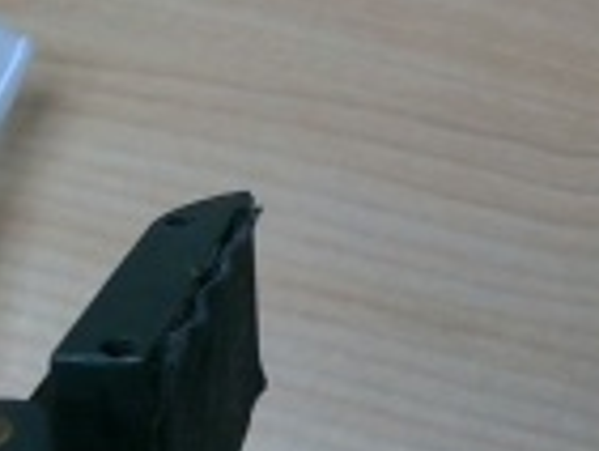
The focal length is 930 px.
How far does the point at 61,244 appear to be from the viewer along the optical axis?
19.8 centimetres

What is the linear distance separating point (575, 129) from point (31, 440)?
6.18 inches

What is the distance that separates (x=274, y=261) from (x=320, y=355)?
2.4 centimetres

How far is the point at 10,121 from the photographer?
0.22 m

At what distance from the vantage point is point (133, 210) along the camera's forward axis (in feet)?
0.66

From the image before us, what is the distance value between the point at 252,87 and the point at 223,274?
135 millimetres

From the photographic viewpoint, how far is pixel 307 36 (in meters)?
0.23

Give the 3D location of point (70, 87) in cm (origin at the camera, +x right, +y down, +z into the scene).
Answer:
(-5.3, -3.3, 22.5)

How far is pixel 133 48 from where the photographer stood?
0.23m

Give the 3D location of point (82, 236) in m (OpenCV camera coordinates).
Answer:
(-0.044, 0.002, 0.199)

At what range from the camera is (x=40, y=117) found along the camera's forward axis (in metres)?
0.22

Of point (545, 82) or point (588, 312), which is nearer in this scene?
point (588, 312)

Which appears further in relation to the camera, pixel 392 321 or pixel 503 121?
pixel 503 121

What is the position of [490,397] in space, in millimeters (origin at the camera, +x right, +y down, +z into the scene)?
(35, 31, 166)

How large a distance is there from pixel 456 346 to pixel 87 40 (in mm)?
123

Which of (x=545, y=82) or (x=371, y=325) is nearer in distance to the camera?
(x=371, y=325)

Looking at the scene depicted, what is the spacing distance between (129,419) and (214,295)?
1.7 cm

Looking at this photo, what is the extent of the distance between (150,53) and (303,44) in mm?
37

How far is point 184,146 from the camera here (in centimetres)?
21.0

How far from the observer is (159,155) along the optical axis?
0.686 feet

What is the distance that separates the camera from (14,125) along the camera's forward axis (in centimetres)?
21.9
